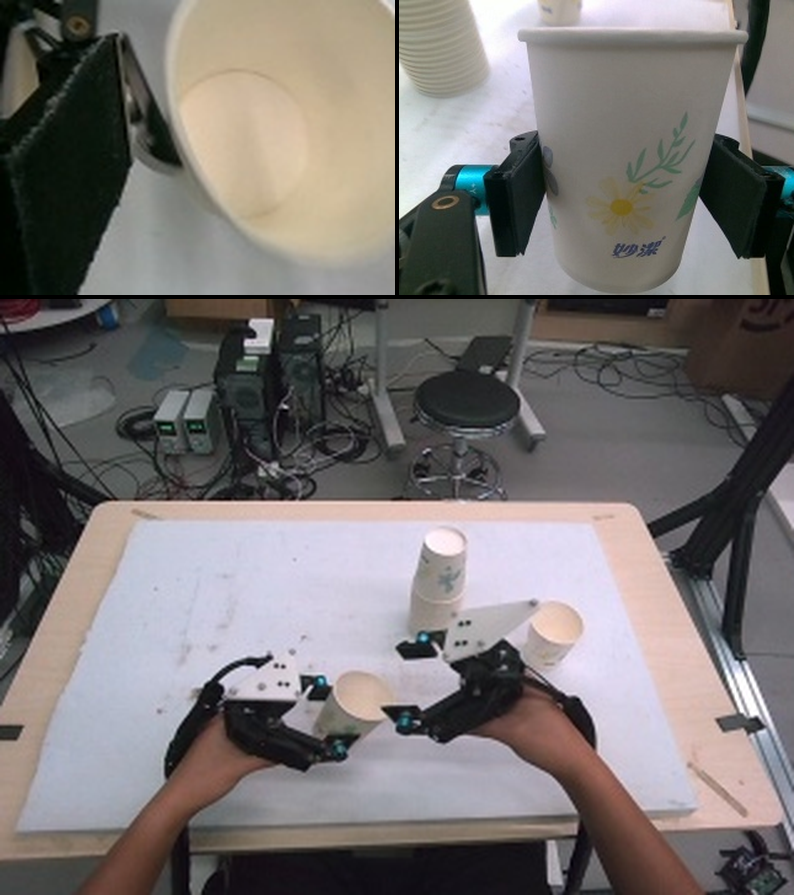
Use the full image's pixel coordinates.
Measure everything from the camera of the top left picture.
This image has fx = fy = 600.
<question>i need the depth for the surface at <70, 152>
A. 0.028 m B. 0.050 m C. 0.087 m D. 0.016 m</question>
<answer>C</answer>
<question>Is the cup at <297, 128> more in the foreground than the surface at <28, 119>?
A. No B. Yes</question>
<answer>A</answer>
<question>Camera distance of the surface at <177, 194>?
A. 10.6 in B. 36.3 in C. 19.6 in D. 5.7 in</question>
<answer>A</answer>
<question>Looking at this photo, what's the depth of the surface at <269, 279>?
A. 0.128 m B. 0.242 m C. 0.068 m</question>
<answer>B</answer>
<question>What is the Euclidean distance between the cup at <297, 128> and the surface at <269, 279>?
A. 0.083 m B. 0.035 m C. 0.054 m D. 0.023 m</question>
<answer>A</answer>
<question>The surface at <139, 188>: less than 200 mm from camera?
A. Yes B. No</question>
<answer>B</answer>
